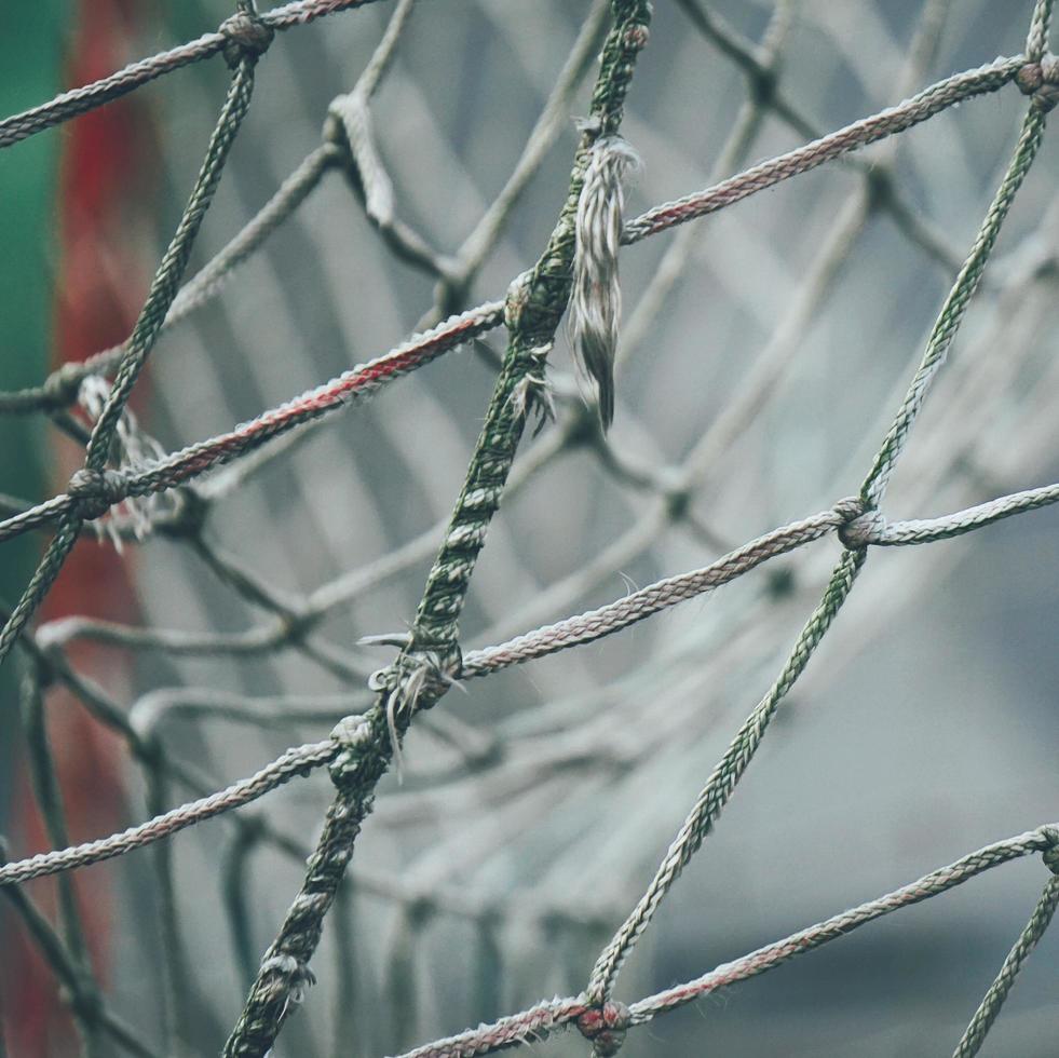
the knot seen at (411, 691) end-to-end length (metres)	0.040
